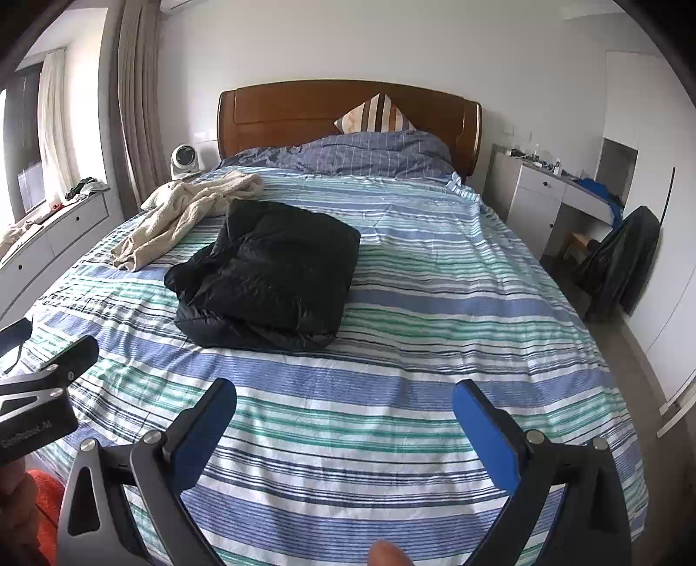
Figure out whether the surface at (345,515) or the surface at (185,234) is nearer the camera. surface at (345,515)
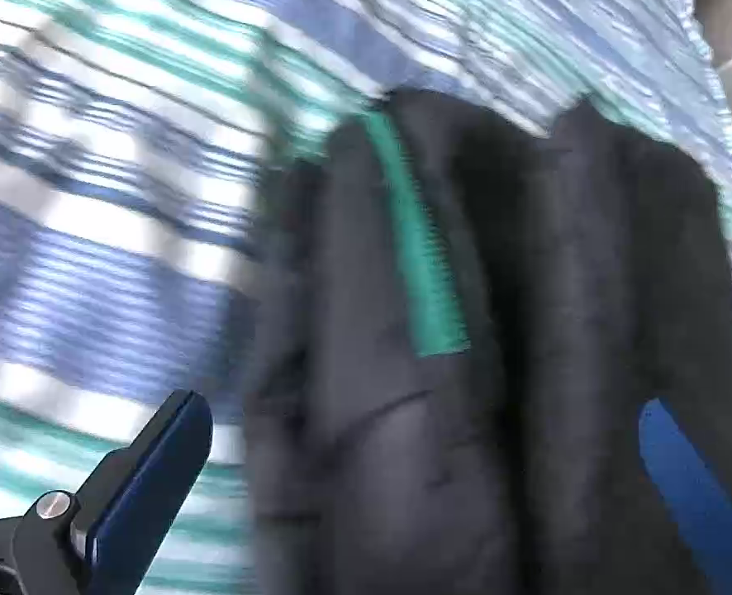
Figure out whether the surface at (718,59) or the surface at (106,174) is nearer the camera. surface at (106,174)
